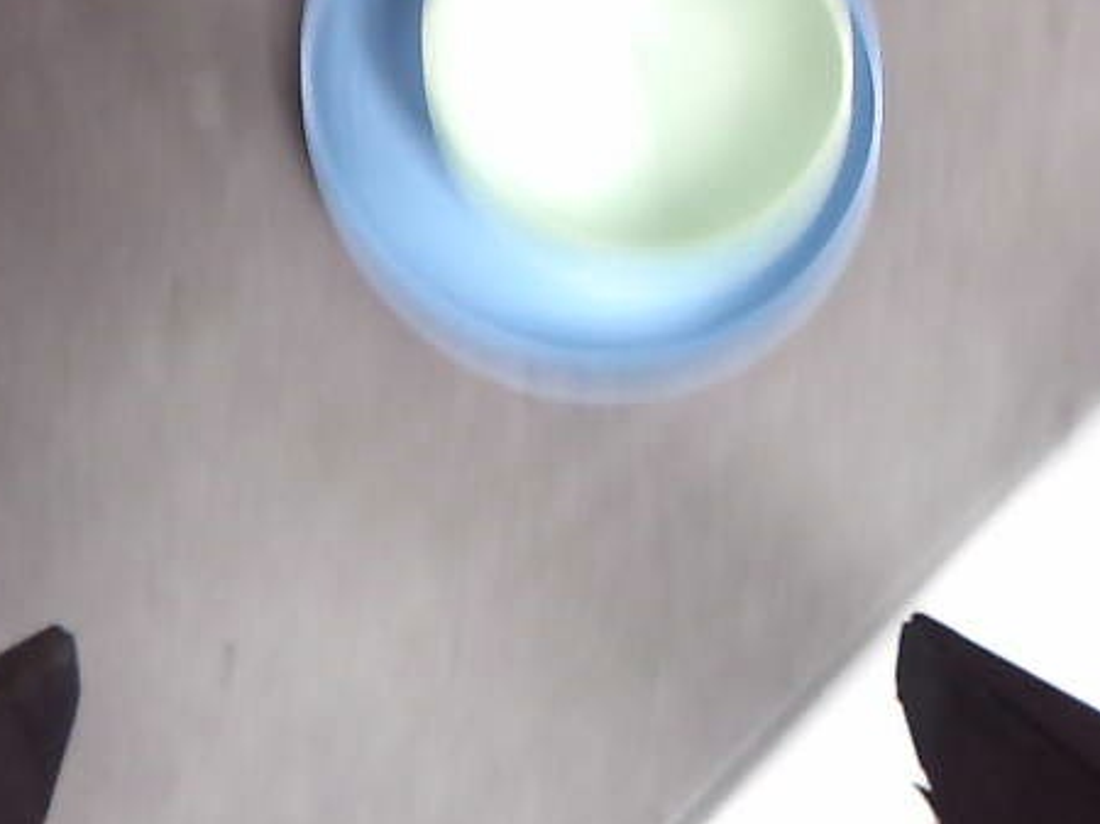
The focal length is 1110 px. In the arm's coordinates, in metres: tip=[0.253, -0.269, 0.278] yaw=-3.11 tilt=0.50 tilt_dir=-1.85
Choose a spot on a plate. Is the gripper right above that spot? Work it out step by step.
Plate: pixel (402, 213)
Spot straight below the gripper: (375, 557)
Gap right in the image ≈ 0.008 m
Gap up in the image ≈ 0.115 m
Image right, in the arm's axes = (cos(yaw), sin(yaw)) = (cos(-3.11), sin(-3.11)) = (-1.000, -0.032)
Image up, in the arm's axes = (-sin(yaw), cos(yaw)) = (0.032, -1.000)
Move = gap right * image right + gap up * image up = 0.008 * (-1.000, -0.032) + 0.115 * (0.032, -1.000) = (-0.004, -0.115) m
Goal = tip + move = (0.253, -0.269) + (-0.004, -0.115) = (0.249, -0.384) m
Length of the move = sqrt((-0.004)^2 + (-0.115)^2) = 0.115 m
Lined up (within 0.02 m)? 0.115 >= 0.02, so no
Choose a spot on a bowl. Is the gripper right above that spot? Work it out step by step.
Bowl: pixel (639, 50)
Spot straight below the gripper: (375, 557)
Gap right in the image ≈ 0.092 m
Gap up in the image ≈ 0.177 m
Image right, in the arm's axes = (cos(yaw), sin(yaw)) = (cos(-3.11), sin(-3.11)) = (-1.000, -0.032)
Image up, in the arm's axes = (-sin(yaw), cos(yaw)) = (0.032, -1.000)
Move = gap right * image right + gap up * image up = 0.092 * (-1.000, -0.032) + 0.177 * (0.032, -1.000) = (-0.086, -0.180) m
Goal = tip + move = (0.253, -0.269) + (-0.086, -0.180) = (0.167, -0.449) m
Length of the move = sqrt((-0.086)^2 + (-0.180)^2) = 0.199 m
Lined up (within 0.02 m)? 0.199 >= 0.02, so no
